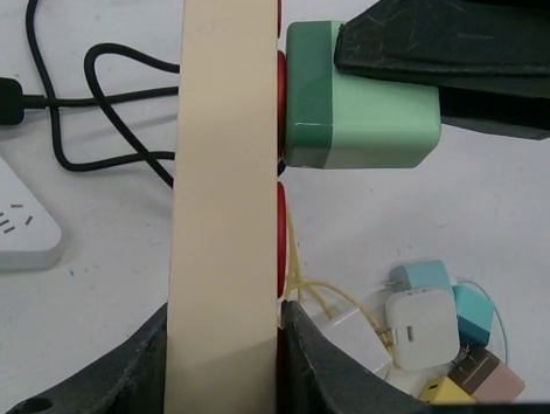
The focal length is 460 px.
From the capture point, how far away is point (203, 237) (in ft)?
0.39

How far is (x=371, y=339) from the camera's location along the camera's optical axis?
1.160ft

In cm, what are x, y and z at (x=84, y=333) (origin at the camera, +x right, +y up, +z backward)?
(-13.7, -9.1, -31.8)

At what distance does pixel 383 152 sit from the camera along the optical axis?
13.7 centimetres

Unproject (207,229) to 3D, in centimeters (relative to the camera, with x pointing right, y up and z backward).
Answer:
(-1.8, -0.6, -11.8)

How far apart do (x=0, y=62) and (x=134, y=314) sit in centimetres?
24.5

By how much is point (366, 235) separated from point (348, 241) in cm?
2.0

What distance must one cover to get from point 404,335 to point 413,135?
10.87 inches

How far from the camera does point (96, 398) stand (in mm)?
73

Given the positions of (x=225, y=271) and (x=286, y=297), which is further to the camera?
(x=286, y=297)

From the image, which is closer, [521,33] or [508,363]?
[521,33]

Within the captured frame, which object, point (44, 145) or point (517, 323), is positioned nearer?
point (44, 145)

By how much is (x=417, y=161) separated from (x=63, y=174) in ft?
1.00

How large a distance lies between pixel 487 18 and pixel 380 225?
0.33m

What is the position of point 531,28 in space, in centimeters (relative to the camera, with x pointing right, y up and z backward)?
(6.7, 4.6, -12.3)

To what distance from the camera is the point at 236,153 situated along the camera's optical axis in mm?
125

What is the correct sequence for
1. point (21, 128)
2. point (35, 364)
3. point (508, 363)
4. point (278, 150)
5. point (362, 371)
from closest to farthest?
1. point (362, 371)
2. point (278, 150)
3. point (35, 364)
4. point (21, 128)
5. point (508, 363)

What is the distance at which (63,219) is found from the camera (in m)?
0.35

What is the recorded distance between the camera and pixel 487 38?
0.12 m

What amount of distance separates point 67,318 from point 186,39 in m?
0.26

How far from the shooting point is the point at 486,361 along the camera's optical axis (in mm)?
375

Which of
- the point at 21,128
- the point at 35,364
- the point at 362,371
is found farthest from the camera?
the point at 21,128

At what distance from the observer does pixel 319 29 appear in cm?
14.0
